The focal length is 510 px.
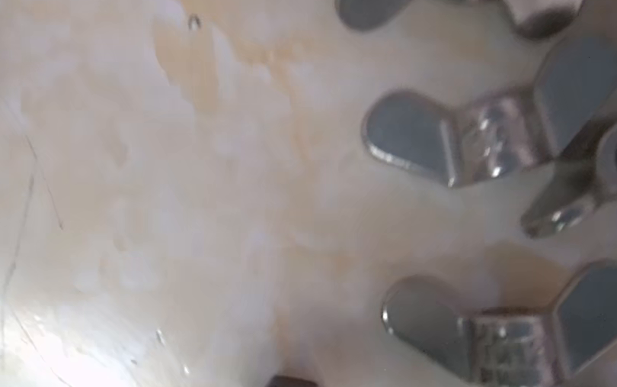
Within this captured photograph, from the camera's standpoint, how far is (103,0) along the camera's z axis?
14.2cm

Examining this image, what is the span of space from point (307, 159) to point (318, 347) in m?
0.048

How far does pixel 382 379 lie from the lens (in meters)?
0.143

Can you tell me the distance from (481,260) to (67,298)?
0.113 metres

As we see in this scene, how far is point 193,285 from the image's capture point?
14.0cm

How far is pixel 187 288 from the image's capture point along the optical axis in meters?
0.140

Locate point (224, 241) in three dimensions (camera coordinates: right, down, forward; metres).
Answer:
(-0.024, 0.012, 0.141)

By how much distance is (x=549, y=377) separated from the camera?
0.131m

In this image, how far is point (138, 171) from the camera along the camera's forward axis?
14.0 centimetres

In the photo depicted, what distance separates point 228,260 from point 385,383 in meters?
0.052

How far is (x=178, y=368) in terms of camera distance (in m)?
0.138

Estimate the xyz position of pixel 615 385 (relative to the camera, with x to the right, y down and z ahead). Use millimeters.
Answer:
(74, 46, 148)

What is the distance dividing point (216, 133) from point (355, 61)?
0.040 metres

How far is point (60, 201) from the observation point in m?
0.138

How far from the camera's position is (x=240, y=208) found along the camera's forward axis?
0.467 feet

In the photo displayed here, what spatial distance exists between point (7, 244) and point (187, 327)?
0.192ft

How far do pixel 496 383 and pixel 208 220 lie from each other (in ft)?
0.261

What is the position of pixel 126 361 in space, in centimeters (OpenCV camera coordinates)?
(-5.2, 4.5, 13.7)
